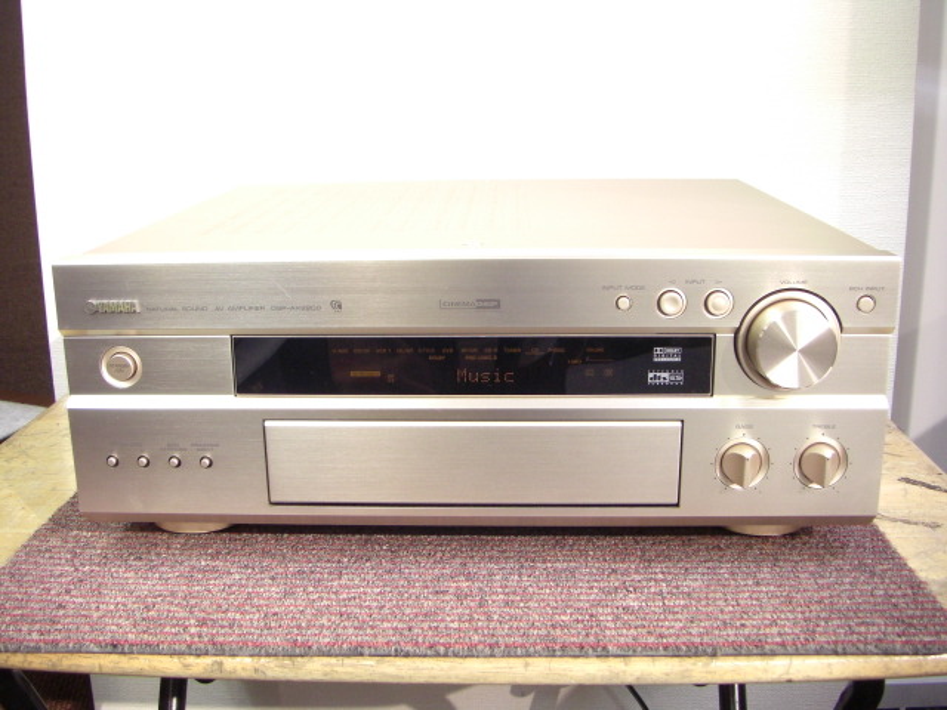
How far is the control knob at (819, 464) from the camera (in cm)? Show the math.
Edges: (796, 464), (846, 464)
Physical size ~ 2.6 cm
Size in the image = 846 - 796 = 50 px
Focal length ~ 1040 px
Depth = focal length * physical size / size in the image = 1040 * 2.6 / 50 = 54.1 cm
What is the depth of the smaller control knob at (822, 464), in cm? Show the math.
Edges: (796, 464), (847, 464)
Physical size ~ 2.6 cm
Size in the image = 847 - 796 = 51 px
Depth = focal length * physical size / size in the image = 1040 * 2.6 / 51 = 53.0 cm
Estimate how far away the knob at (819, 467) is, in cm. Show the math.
Edges: (796, 464), (847, 464)
Physical size ~ 2.6 cm
Size in the image = 847 - 796 = 51 px
Depth = focal length * physical size / size in the image = 1040 * 2.6 / 51 = 53.0 cm
